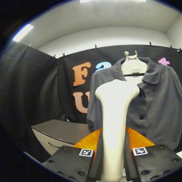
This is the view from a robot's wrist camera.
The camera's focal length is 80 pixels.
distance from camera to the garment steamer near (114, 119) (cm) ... 10.7
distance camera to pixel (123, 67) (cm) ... 34.0
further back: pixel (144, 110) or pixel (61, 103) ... pixel (61, 103)
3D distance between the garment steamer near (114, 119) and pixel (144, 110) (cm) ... 20.9
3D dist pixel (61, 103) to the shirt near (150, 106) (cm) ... 126.3
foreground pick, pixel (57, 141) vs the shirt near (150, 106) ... shirt near (150, 106)
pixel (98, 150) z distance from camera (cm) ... 6.8
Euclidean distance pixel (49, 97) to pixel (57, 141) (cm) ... 86.6
